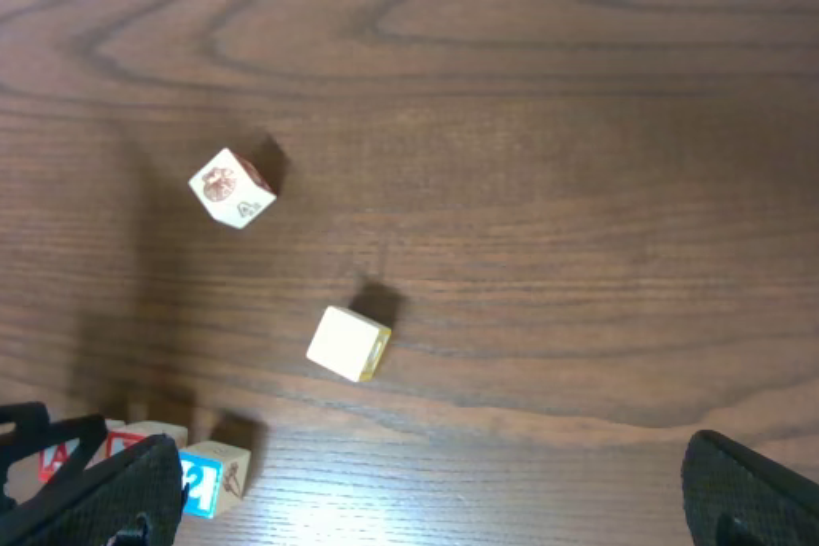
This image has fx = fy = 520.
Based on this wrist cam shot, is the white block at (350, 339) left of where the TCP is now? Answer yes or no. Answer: Yes.
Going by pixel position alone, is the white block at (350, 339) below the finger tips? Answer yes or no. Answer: No.
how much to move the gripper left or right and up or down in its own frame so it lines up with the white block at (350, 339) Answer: Left 39 millimeters, down 64 millimeters.
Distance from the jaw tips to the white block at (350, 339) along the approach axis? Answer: 155 millimeters.
